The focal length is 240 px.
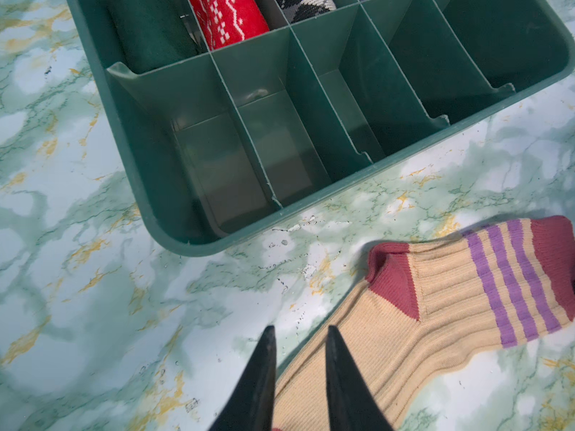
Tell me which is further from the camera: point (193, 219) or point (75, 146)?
point (75, 146)

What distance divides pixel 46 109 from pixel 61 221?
9.8 cm

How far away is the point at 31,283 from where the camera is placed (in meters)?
0.194

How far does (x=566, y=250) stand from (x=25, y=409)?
441 mm

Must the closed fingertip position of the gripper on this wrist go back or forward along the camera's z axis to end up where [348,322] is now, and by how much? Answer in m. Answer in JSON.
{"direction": "forward", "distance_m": 0.097}

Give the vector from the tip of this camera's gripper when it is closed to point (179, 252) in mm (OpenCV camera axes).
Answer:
(-56, -28, 24)

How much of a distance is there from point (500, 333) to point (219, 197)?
10.12 inches

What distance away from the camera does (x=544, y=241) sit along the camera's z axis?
20.9cm

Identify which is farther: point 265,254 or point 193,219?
point 265,254

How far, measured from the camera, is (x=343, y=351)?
0.082 metres

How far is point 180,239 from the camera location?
0.127 m

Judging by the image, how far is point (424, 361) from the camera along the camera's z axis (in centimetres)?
19.2

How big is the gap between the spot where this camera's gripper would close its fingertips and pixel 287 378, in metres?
0.114

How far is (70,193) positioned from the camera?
207 mm

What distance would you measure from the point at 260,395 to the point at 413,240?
194mm

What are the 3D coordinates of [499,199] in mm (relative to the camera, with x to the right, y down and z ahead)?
(207, -15, 225)

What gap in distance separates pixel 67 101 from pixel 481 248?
0.388m

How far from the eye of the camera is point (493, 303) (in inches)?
7.91

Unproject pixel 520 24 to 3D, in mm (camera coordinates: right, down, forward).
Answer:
(189, -145, 176)

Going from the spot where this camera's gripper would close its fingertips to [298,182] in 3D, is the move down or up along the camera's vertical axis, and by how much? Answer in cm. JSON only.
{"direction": "up", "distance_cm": 7.3}

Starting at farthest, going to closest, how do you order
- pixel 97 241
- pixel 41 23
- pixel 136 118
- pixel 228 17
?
pixel 41 23
pixel 97 241
pixel 228 17
pixel 136 118

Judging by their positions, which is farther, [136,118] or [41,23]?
[41,23]

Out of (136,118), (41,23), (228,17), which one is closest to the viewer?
(136,118)

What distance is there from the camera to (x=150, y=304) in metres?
0.196

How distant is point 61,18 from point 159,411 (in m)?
0.338

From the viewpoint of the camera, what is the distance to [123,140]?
129 millimetres

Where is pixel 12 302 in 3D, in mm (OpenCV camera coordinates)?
(-201, 59, 192)
